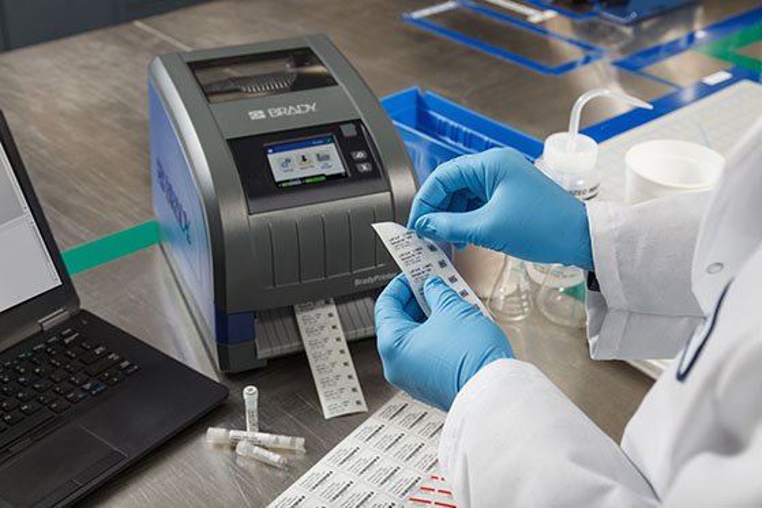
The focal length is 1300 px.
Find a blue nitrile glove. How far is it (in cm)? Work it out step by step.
Position in the image: (503, 210)
Opposite edges: (421, 187), (589, 233)
Size in the image = sqrt((589 - 421)^2 + (233 - 187)^2) = 174 px
Real size ≈ 16.9 cm
Depth = focal length * real size / size in the image = 1300 * 16.9 / 174 = 126.3 cm
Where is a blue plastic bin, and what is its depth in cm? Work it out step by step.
Position in the image: (447, 130)
Opposite edges: (382, 105), (541, 150)
Size in the image = sqrt((541 - 382)^2 + (150 - 105)^2) = 165 px
Real size ≈ 20.3 cm
Depth = focal length * real size / size in the image = 1300 * 20.3 / 165 = 159.9 cm
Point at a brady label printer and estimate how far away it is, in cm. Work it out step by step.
Position in the image: (271, 191)
Opposite edges: (255, 44), (291, 352)
Size in the image = sqrt((291 - 255)^2 + (352 - 44)^2) = 310 px
Real size ≈ 32.4 cm
Depth = focal length * real size / size in the image = 1300 * 32.4 / 310 = 135.9 cm
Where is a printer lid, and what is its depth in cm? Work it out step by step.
Position in the image: (261, 74)
Opposite edges: (196, 79), (327, 70)
Size in the image = sqrt((327 - 196)^2 + (79 - 70)^2) = 131 px
Real size ≈ 15.0 cm
Depth = focal length * real size / size in the image = 1300 * 15.0 / 131 = 148.9 cm
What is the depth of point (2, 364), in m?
1.29
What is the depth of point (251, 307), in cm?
131.8
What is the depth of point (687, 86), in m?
2.00
